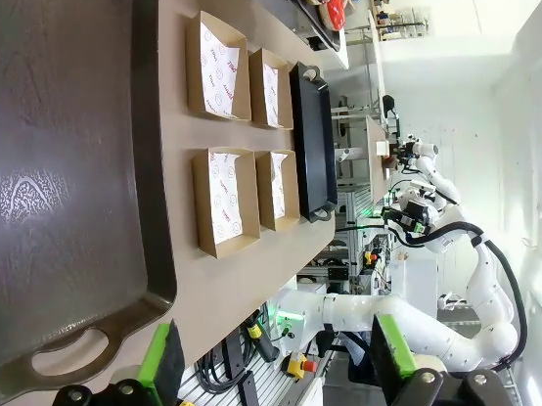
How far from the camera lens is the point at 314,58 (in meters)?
1.01

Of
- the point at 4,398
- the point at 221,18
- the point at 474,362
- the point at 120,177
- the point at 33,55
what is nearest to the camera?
the point at 4,398

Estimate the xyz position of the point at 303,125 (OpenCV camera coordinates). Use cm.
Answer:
(7.5, -17.9, 80.5)

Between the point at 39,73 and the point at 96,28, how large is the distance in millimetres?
87

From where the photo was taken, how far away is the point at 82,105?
29.0 cm

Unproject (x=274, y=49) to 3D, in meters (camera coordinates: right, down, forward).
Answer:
(0.006, -0.332, 0.719)

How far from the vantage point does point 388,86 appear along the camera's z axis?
4.17 meters

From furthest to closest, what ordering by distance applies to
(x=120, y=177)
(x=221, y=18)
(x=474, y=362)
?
(x=474, y=362) → (x=221, y=18) → (x=120, y=177)

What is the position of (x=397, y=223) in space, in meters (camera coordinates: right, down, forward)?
(0.364, 0.058, 0.973)

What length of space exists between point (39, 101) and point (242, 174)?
1.145ft

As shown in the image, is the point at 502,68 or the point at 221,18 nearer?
the point at 221,18

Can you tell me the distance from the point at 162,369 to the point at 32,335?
0.687ft

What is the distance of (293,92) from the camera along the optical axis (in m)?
0.80

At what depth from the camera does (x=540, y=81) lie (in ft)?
8.28

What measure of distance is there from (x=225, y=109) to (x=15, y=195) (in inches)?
14.22

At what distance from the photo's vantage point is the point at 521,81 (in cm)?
291.3

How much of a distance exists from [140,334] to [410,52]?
4.21 metres

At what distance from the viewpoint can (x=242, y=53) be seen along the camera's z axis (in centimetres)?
56.5

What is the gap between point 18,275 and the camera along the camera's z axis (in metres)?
0.23

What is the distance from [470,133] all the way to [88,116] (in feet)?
14.68

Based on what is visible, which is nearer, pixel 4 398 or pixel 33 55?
pixel 4 398

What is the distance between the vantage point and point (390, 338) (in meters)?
0.11

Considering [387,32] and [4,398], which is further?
[387,32]
